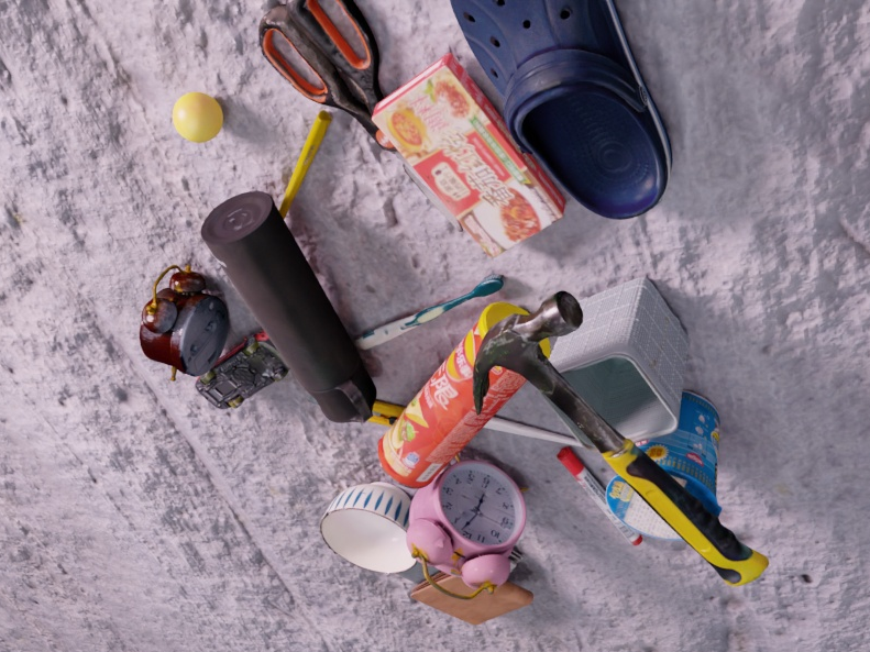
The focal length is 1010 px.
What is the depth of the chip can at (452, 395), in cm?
94.4
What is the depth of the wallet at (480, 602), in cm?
117.8
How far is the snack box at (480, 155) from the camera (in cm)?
78.1
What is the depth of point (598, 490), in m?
1.030
